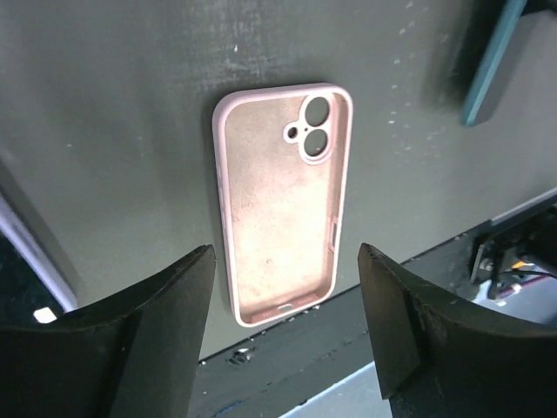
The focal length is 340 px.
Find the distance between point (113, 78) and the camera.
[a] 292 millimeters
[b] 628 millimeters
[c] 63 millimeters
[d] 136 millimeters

[d]

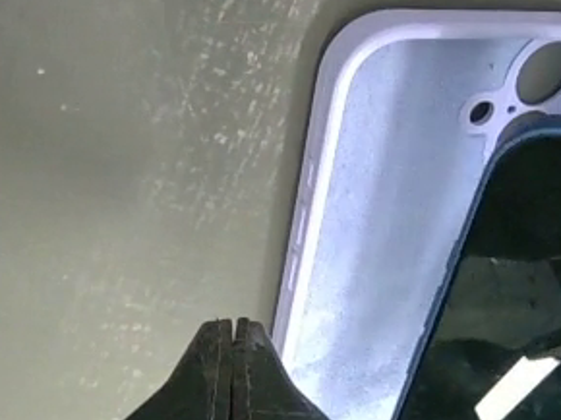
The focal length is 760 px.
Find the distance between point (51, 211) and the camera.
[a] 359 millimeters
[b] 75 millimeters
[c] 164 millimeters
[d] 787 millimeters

[c]

